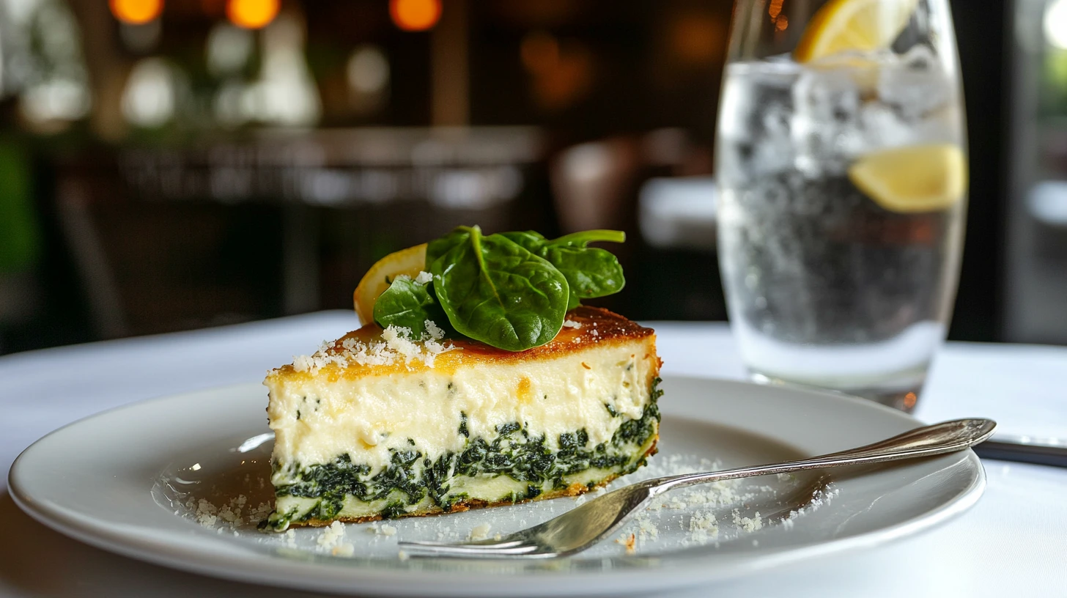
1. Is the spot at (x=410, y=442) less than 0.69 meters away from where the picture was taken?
yes
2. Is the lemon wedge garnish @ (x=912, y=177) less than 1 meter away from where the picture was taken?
yes
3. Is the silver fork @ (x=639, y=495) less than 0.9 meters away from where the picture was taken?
yes
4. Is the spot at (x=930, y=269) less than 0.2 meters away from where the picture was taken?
no
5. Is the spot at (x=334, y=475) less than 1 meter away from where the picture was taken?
yes
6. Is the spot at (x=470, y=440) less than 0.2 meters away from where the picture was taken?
no
